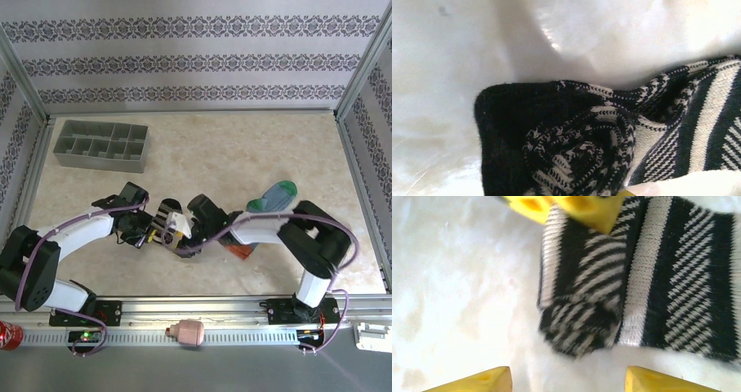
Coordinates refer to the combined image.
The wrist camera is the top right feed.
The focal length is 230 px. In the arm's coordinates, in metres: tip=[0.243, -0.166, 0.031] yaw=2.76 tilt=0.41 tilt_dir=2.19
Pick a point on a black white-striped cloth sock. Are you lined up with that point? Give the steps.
Black white-striped cloth sock: pixel (577, 158)
Going straight down, the gripper lands at: (553, 151)
Gap right in the picture ≈ 0.002 m
Gap up in the picture ≈ 0.024 m, after correcting for the viewing angle (in raw pixels, the point is below the landing spot)
Picture right, in the arm's axes = (cos(yaw), sin(yaw)) = (cos(2.76), sin(2.76)) = (-0.928, 0.372)
Picture up, in the arm's axes = (-sin(yaw), cos(yaw)) = (-0.372, -0.928)
Move = gap right · picture right + gap up · picture up = 0.002 · (-0.928, 0.372) + 0.024 · (-0.372, -0.928) = (-0.011, -0.022) m
New position = tip + move = (0.243, -0.166) + (-0.011, -0.022) = (0.232, -0.188) m
Distance to move = √((-0.011)² + (-0.022)²) = 0.025 m
Lined up (within 0.02 m)? 0.025 ≥ 0.02, so no
